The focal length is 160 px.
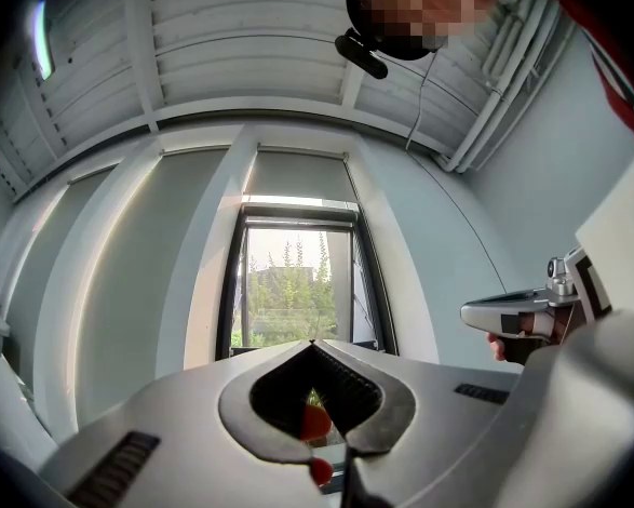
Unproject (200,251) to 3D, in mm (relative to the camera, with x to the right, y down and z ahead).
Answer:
(-362, -11, 443)

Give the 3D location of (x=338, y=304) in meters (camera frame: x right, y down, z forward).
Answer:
(0.139, 0.322, 1.009)

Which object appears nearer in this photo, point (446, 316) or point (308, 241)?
point (446, 316)

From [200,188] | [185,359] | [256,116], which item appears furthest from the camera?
[256,116]

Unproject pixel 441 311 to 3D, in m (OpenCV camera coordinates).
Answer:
(0.466, 0.213, 0.503)

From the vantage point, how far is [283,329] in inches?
36.20

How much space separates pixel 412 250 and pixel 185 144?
69.08 inches

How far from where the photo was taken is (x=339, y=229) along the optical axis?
1.04 meters

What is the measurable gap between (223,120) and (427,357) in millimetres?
1922

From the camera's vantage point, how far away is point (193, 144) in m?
0.99

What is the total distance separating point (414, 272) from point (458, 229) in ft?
1.96

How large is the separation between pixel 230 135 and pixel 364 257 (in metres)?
1.32

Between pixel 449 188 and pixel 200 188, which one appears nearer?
pixel 200 188

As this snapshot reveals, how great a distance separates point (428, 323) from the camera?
479mm

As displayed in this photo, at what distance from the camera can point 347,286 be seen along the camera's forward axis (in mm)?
1032

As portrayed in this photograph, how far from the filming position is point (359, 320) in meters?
0.95

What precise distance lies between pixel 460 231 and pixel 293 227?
1.05m

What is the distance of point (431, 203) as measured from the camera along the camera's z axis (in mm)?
884

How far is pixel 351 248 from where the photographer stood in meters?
1.04

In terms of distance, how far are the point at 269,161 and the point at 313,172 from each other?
340 mm

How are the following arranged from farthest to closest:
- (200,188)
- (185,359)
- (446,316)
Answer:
(200,188) → (446,316) → (185,359)

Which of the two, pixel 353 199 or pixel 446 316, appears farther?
pixel 353 199

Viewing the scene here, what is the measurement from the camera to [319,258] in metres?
1.02
